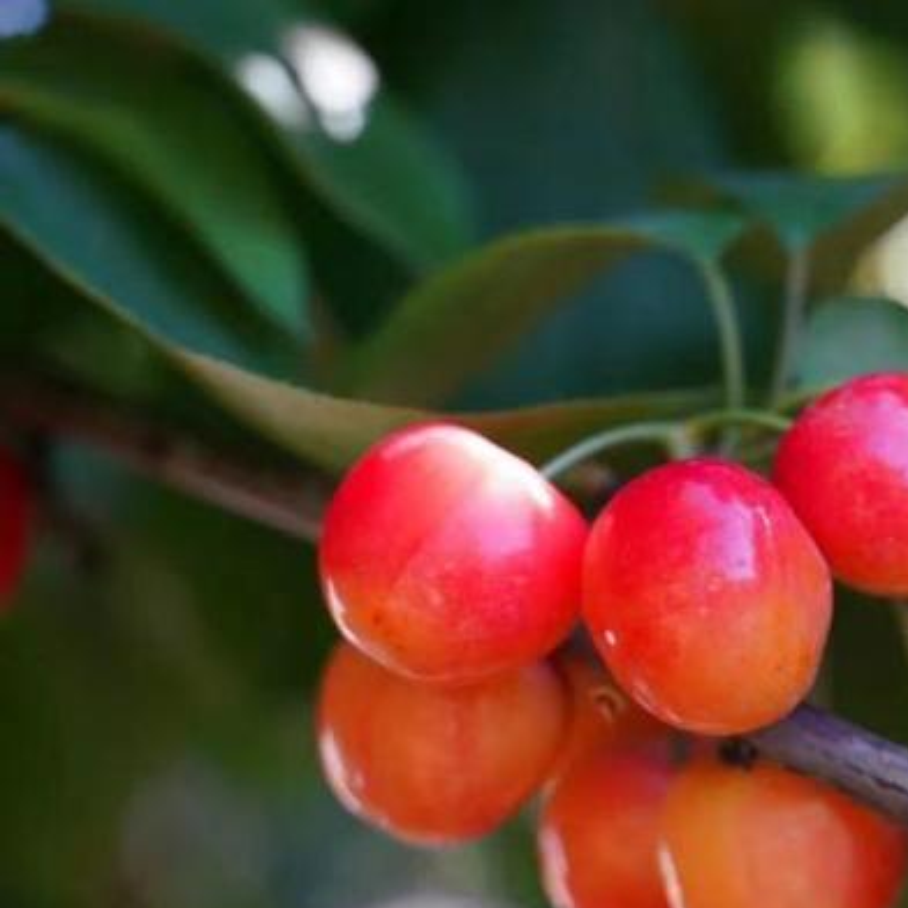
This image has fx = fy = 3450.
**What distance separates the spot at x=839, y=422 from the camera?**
28.1 cm

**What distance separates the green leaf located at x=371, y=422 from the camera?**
29.3 cm

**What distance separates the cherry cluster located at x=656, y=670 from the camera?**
26.5 cm

